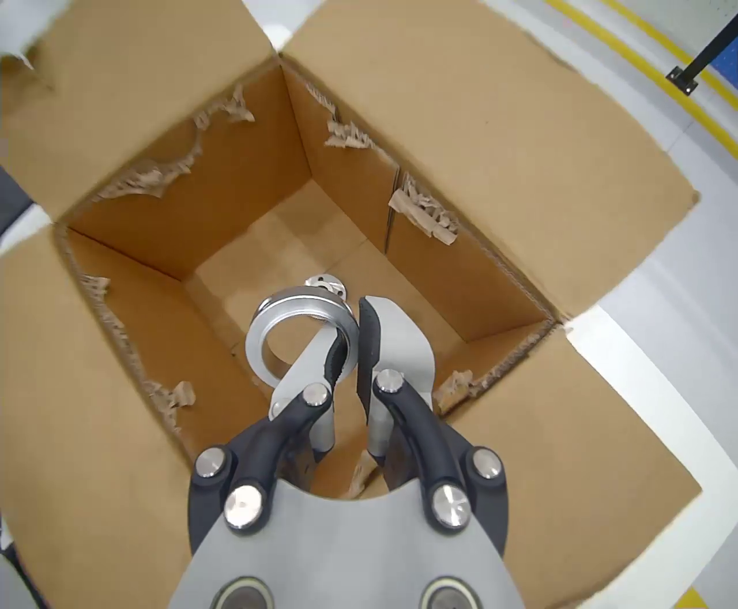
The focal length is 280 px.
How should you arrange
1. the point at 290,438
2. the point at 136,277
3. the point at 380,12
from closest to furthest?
the point at 290,438, the point at 380,12, the point at 136,277

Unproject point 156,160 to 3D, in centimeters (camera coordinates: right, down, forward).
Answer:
(-16.8, -12.4, 21.8)

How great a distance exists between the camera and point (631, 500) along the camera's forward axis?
0.15 meters

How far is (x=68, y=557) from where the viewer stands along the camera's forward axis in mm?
155

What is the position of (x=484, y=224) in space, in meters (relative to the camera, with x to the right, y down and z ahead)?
(0.077, -0.054, 0.173)

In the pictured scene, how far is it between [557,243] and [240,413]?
289mm

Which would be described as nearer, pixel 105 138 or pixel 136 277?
pixel 105 138

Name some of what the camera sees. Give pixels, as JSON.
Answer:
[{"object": "metal ring", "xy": [257, 348]}, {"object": "small flange", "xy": [325, 285]}]

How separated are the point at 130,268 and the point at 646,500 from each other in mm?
438

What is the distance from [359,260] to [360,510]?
12.21 inches

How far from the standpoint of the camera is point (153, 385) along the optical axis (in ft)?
0.63

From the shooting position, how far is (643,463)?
15.6 cm

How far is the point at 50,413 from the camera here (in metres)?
0.17

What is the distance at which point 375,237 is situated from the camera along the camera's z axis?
1.100 feet

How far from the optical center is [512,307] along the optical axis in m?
0.20

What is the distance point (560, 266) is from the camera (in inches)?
6.41

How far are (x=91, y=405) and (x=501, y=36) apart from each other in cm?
37.8

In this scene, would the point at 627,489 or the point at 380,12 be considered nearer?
the point at 627,489
